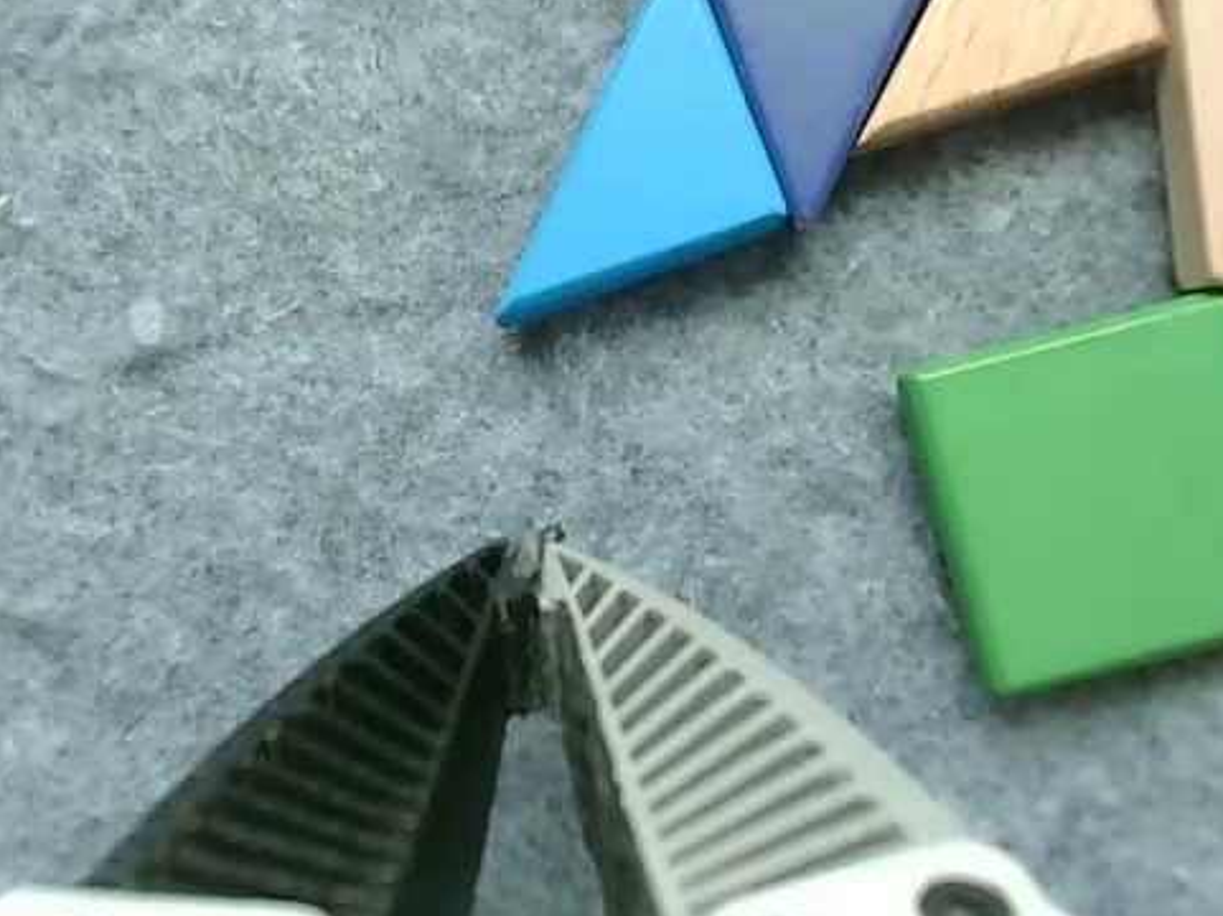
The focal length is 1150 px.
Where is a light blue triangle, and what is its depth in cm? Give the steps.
Location: (654, 153)
Edge pixels: (583, 127), (781, 222)
Size in the image = √((781 − 583)² + (222 − 127)²) = 220 px
Actual size ≈ 2.4 cm
Distance from the camera = focal length × actual size / size in the image = 1150 × 2.4 / 220 = 12.5 cm
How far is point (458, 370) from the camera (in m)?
0.136
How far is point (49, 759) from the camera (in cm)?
13.8
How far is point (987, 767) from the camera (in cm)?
12.7
